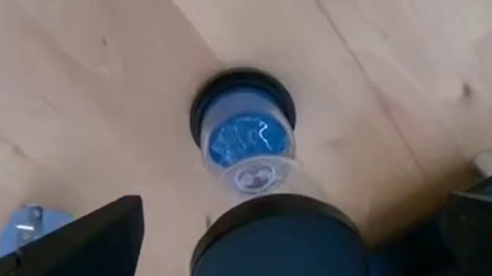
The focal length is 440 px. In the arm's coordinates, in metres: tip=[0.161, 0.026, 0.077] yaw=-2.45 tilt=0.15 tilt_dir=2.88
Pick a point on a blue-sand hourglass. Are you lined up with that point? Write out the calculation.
Blue-sand hourglass: pixel (248, 148)
Where the gripper would land: (300, 214)
Gap right in the picture ≈ -0.009 m
Gap up in the picture ≈ -0.014 m (measured in the arm's xy plane; from this camera angle, the point appears above the landing spot)
Picture right, in the arm's axes = (cos(yaw), sin(yaw)) = (cos(-2.45), sin(-2.45)) = (-0.770, -0.638)
Picture up, in the arm's axes = (-sin(yaw), cos(yaw)) = (0.638, -0.770)
Move = gap right × picture right + gap up × picture up = -0.009 × (-0.770, -0.638) + (-0.014) × (0.638, -0.770) = (-0.002, 0.017) m
Goal = tip + move = (0.161, 0.026) + (-0.002, 0.017) = (0.159, 0.043) m
Distance to move = √((-0.002)² + 0.017²) = 0.017 m
Lined up (within 0.02 m)? 0.017 < 0.02, so yes
